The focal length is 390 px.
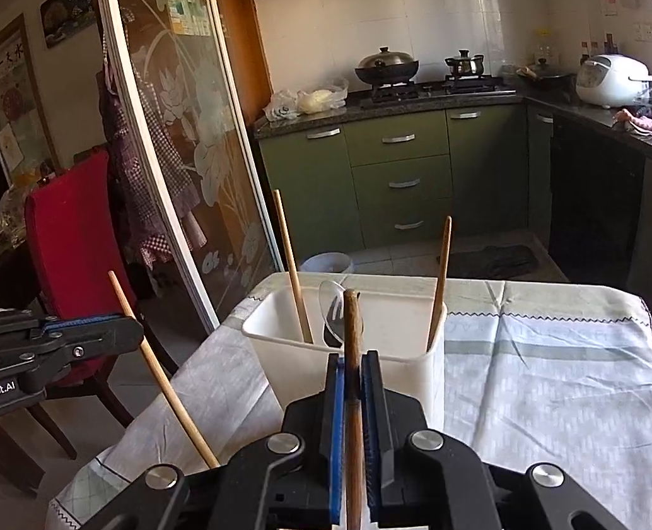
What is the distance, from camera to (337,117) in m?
1.651

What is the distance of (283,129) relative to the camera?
1703mm

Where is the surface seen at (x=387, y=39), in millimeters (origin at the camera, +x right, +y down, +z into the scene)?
(329, -1269, 1901)

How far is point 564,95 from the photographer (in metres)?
1.370

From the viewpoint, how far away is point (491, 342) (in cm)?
42.1

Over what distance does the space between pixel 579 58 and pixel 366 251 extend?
5.172ft

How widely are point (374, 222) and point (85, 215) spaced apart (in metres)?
1.329

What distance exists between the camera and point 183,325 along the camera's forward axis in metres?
1.917

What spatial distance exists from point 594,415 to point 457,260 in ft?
5.288

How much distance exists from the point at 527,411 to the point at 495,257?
1.599 meters

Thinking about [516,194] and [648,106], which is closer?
[648,106]

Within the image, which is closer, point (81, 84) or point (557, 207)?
point (557, 207)

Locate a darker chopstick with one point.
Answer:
(354, 425)

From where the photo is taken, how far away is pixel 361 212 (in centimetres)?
188.9

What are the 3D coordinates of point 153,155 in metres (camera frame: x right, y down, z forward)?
(-0.444, -0.281, 0.901)

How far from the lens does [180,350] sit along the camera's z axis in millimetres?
1734

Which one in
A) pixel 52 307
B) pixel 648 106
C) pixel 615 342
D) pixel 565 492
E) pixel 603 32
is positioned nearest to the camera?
pixel 565 492

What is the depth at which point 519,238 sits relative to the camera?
185.5 cm
